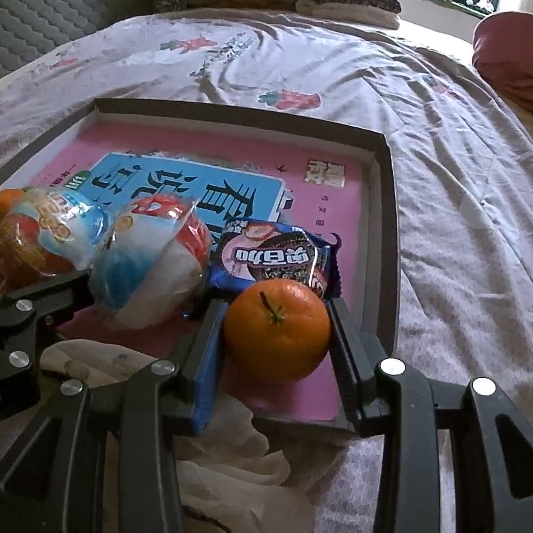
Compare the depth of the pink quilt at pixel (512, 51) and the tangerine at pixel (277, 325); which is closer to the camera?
The tangerine.
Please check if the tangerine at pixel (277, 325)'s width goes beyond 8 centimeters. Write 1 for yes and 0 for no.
0
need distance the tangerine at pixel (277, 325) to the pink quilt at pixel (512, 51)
77.5 centimeters.
